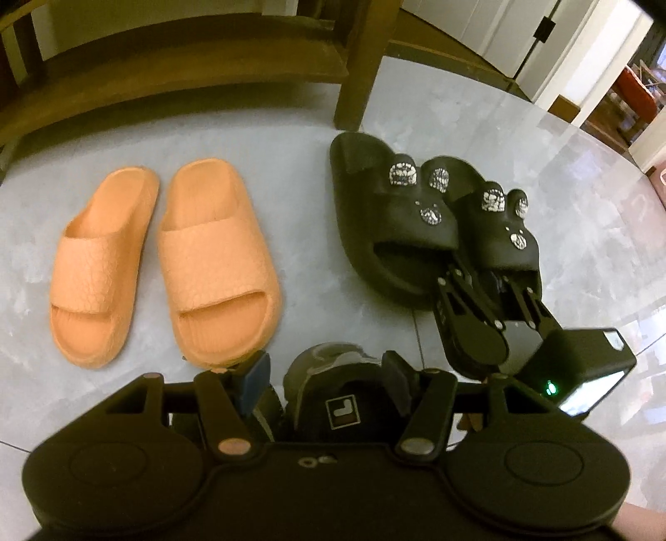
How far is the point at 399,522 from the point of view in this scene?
41 mm

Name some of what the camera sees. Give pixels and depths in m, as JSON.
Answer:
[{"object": "orange slippers", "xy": [167, 262], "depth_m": 0.242}, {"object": "dark shoe", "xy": [333, 375], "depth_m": 0.198}, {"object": "black slippers", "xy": [416, 225], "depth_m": 0.260}]

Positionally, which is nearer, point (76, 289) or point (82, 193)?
point (76, 289)

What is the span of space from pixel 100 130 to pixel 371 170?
465mm

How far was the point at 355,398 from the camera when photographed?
0.243 m

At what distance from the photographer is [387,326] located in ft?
1.063

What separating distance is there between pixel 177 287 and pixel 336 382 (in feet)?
0.504

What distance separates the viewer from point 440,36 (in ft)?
2.659

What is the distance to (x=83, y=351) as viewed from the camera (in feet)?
0.744

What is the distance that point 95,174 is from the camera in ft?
1.107

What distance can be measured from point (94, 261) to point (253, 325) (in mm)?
164

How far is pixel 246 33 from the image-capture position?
37.4 cm

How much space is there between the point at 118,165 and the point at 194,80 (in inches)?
6.53

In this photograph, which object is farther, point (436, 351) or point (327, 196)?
point (327, 196)

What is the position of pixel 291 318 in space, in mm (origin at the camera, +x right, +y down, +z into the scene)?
(-39, 30, 309)

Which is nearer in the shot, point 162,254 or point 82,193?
point 162,254

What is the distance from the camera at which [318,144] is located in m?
0.418

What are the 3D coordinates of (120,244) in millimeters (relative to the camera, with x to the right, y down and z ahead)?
(-201, -41, 248)
